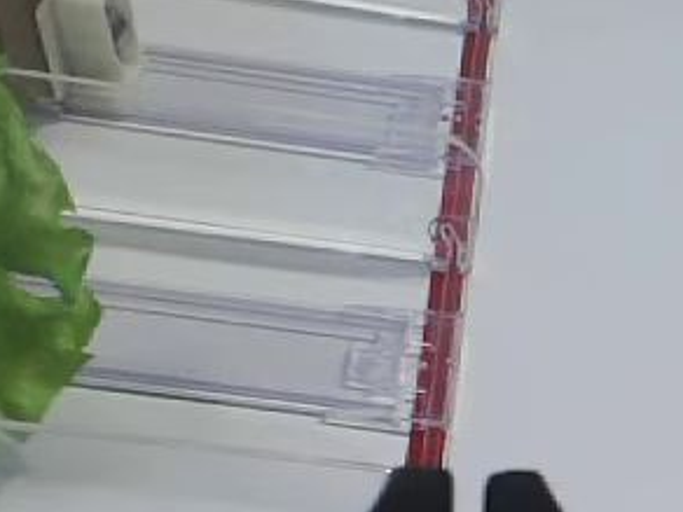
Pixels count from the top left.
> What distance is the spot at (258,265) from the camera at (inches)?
14.2 inches.
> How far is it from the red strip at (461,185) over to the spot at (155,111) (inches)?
Around 4.2 inches.
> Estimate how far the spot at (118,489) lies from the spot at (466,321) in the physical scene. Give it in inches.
They're about 4.4 inches apart.
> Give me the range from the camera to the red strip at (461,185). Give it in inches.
The camera is 15.1 inches from the red strip at (461,185).
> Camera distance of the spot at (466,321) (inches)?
I'd estimate 13.8 inches.
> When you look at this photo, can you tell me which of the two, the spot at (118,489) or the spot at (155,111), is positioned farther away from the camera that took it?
Probably the spot at (155,111).
